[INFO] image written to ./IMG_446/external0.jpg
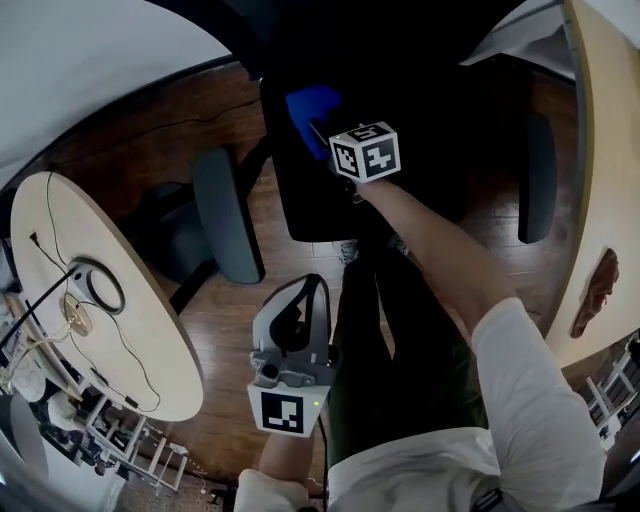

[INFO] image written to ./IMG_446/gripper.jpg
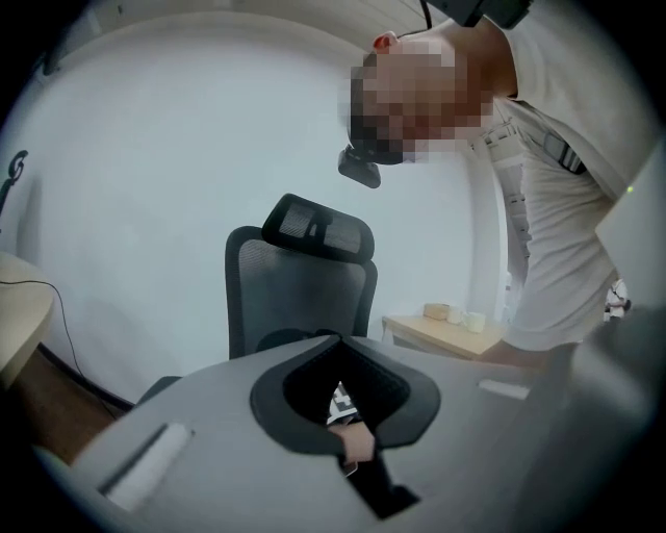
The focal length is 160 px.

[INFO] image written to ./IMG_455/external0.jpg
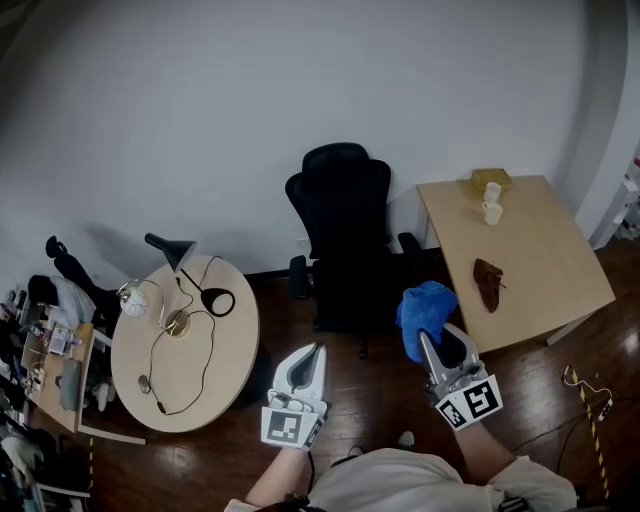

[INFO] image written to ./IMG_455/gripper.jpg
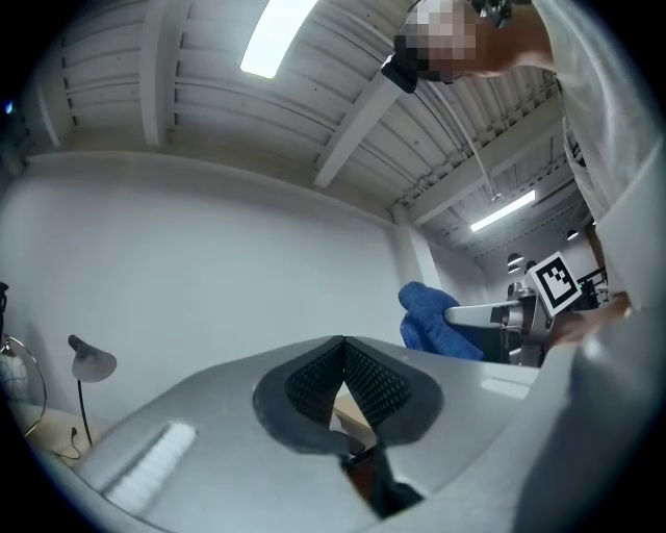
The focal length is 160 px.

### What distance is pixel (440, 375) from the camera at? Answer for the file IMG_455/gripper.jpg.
5.5 centimetres

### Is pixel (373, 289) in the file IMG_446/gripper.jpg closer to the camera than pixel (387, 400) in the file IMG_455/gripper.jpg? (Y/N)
N

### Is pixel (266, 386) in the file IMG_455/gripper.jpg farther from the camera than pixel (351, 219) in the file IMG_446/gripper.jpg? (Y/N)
N

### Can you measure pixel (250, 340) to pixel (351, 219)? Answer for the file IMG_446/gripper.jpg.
46.1 centimetres

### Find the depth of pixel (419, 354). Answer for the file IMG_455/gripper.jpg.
7.5 centimetres

